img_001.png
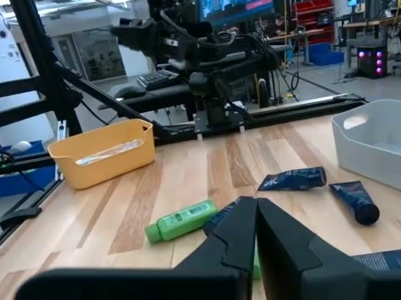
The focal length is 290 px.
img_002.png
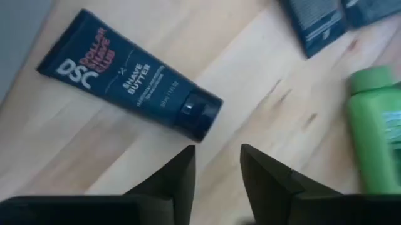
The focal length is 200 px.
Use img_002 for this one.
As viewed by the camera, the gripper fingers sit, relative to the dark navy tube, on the right.
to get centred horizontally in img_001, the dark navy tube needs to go left.
